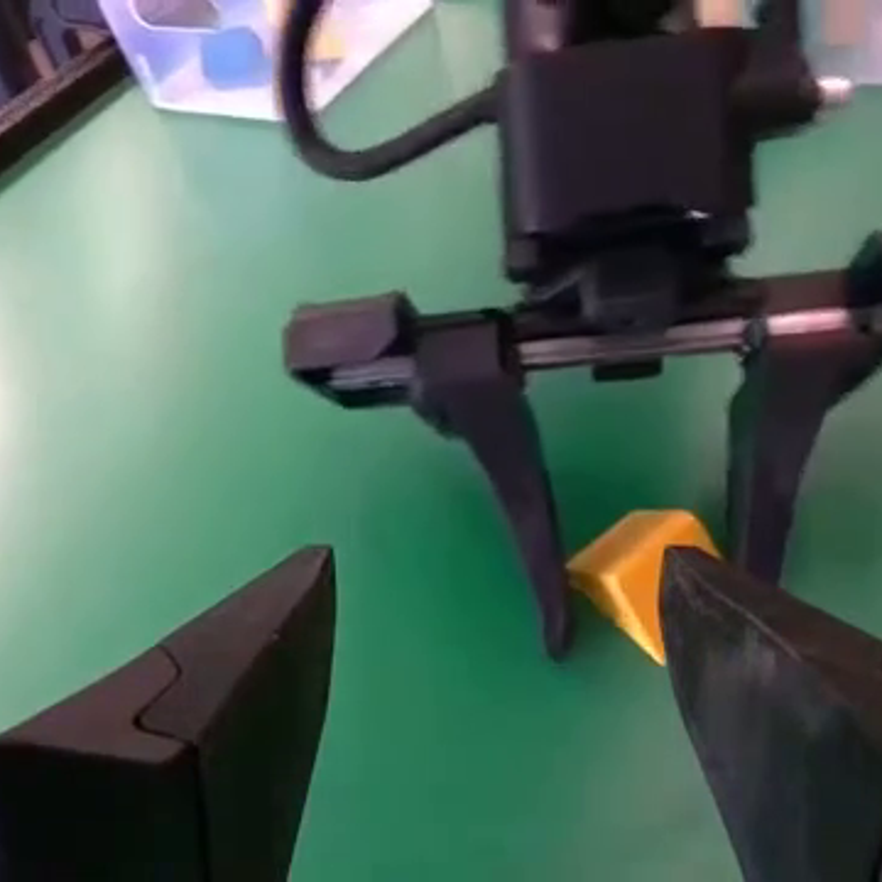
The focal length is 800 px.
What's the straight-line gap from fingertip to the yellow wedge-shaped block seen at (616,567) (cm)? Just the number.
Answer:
10.4
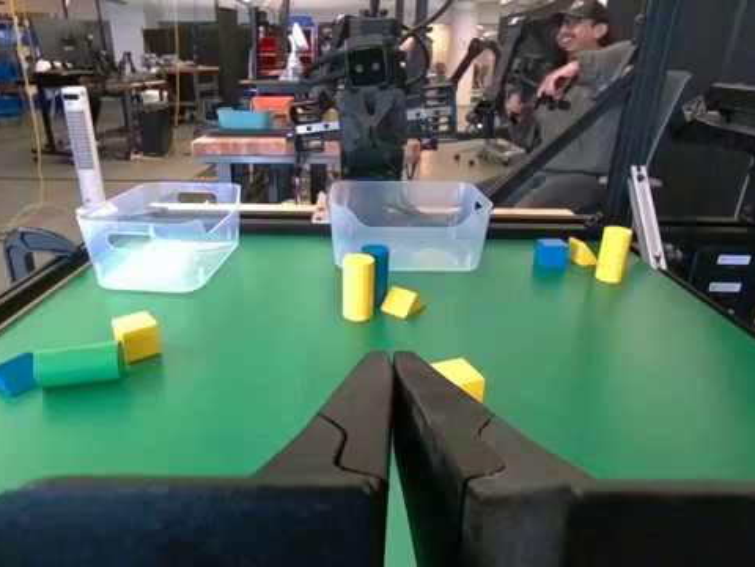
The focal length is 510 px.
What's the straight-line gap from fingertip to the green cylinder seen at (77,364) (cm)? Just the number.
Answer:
36.9
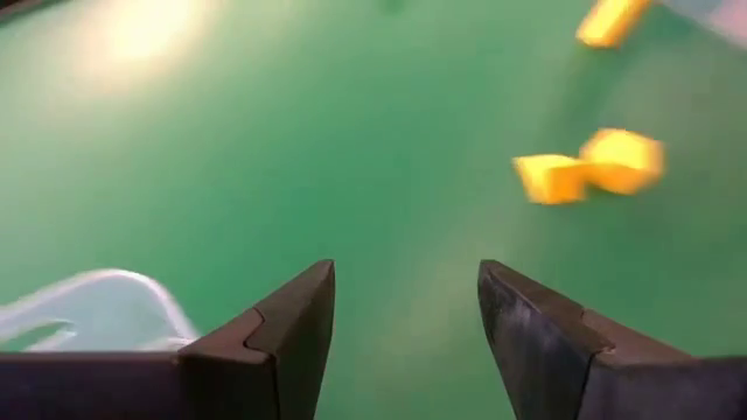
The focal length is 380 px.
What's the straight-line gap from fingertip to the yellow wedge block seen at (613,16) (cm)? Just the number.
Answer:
36.3
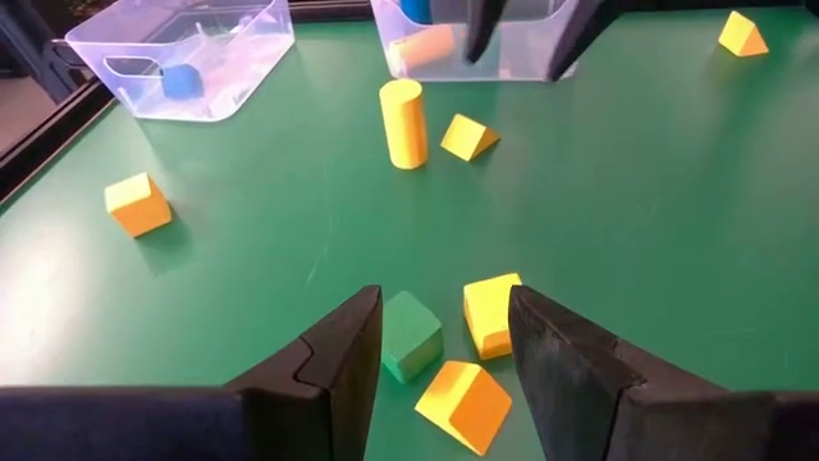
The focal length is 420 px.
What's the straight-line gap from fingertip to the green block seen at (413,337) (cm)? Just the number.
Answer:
9.6
